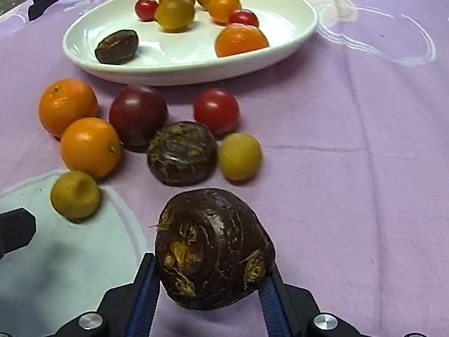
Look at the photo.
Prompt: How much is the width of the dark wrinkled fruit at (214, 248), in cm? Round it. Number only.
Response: 4

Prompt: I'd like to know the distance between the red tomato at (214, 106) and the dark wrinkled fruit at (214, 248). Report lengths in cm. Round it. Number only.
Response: 12

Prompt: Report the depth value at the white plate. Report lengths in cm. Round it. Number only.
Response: 31

